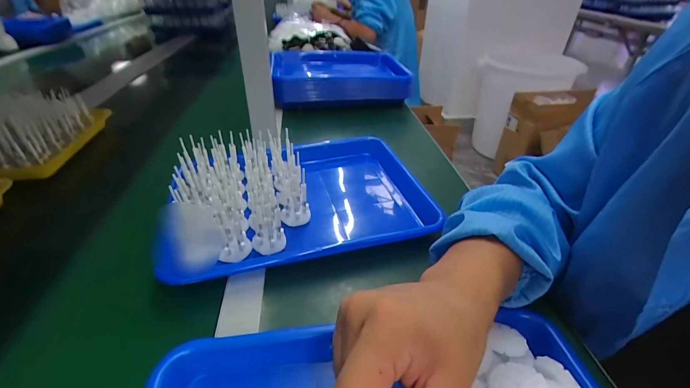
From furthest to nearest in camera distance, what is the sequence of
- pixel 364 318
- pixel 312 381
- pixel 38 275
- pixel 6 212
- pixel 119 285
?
pixel 119 285 → pixel 38 275 → pixel 6 212 → pixel 312 381 → pixel 364 318

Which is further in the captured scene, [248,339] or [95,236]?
[95,236]

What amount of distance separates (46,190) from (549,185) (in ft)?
2.421

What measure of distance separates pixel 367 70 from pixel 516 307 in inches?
30.03

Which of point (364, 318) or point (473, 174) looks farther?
point (473, 174)

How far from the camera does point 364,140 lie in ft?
1.855

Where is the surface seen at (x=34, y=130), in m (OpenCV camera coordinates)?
(-0.486, -0.099, 0.513)

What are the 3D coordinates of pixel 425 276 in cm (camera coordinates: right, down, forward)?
(6.3, 6.4, 25.6)

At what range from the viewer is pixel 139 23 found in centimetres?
172.2

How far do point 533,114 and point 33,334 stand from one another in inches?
73.24

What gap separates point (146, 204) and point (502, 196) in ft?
2.150

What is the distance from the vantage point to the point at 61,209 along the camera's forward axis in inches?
22.45

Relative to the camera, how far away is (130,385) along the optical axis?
657mm

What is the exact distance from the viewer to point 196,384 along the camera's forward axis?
25.4 centimetres

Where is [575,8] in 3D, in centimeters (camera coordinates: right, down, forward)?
(141.8, -113.9, 201.6)

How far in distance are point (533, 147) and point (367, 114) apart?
1149 millimetres

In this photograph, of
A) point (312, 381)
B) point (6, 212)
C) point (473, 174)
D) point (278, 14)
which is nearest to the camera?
point (312, 381)

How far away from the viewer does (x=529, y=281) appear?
0.288 m

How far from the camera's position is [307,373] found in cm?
27.2

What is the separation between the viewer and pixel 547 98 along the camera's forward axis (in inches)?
67.20

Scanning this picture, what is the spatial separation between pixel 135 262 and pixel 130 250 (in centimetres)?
2.8

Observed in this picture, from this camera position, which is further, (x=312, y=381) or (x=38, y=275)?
(x=38, y=275)

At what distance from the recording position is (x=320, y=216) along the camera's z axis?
1.459 ft
